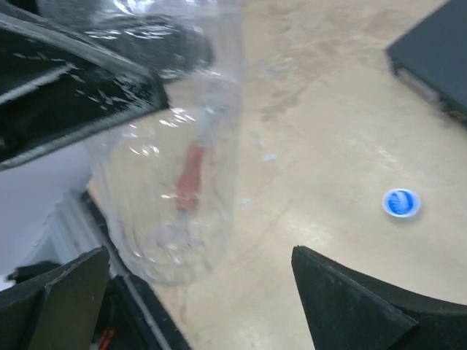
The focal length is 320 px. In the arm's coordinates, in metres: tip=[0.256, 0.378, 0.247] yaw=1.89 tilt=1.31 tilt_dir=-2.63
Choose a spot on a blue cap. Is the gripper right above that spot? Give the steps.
Blue cap: pixel (400, 200)
Where the gripper would land: (333, 309)
Offset right in the picture ≈ 0.086 m
Offset up in the picture ≈ 0.089 m
Picture right, in the arm's axes = (cos(yaw), sin(yaw)) = (cos(1.89), sin(1.89)) = (-0.314, 0.949)
Picture up, in the arm's axes = (-sin(yaw), cos(yaw)) = (-0.949, -0.314)
Move = offset right × picture right + offset up × picture up = 0.086 × (-0.314, 0.949) + 0.089 × (-0.949, -0.314) = (-0.111, 0.054) m
New position = tip + move = (0.256, 0.378) + (-0.111, 0.054) = (0.145, 0.432) m
Distance to move = √((-0.111)² + 0.054²) = 0.123 m
Lined up (within 0.02 m)? 0.123 ≥ 0.02, so no
